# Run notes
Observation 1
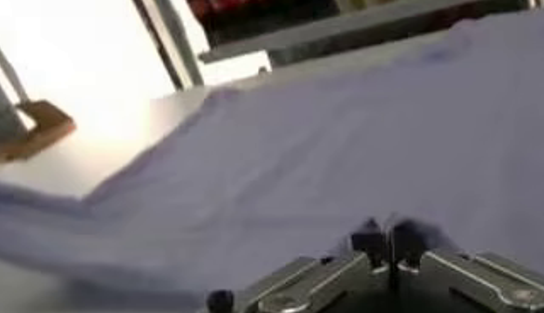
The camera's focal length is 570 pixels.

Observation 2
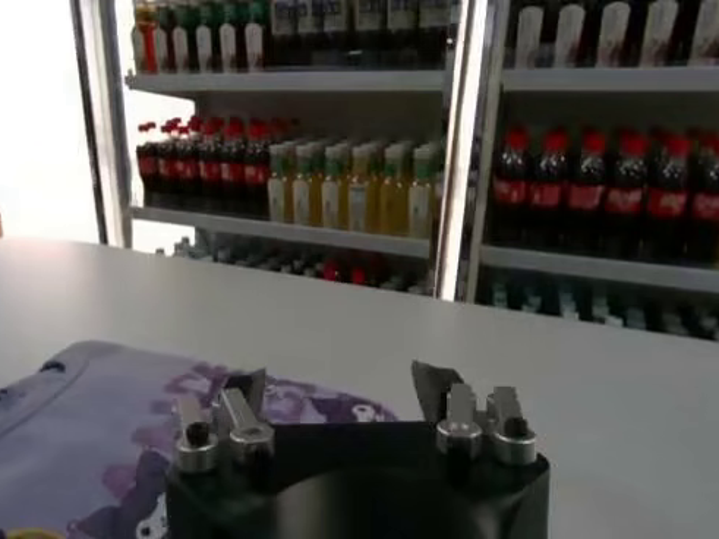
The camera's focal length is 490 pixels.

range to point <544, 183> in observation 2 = 101.4 cm
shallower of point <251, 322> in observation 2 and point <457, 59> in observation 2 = point <251, 322> in observation 2
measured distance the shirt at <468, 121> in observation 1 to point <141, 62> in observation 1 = 240.9 cm
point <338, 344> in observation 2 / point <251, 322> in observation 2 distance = 10.6 cm
